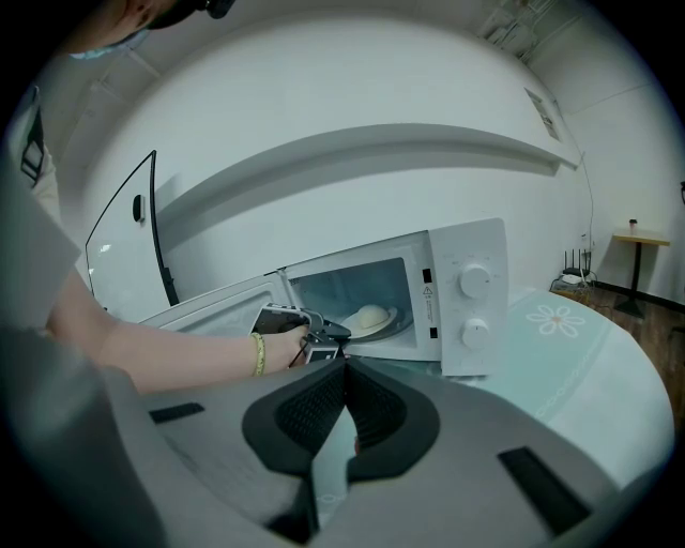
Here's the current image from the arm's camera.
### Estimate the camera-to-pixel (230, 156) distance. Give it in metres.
around 0.513m

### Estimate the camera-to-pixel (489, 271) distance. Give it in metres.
around 0.161m

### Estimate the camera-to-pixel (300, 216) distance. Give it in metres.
around 0.718m

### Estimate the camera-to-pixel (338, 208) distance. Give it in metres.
around 0.724m

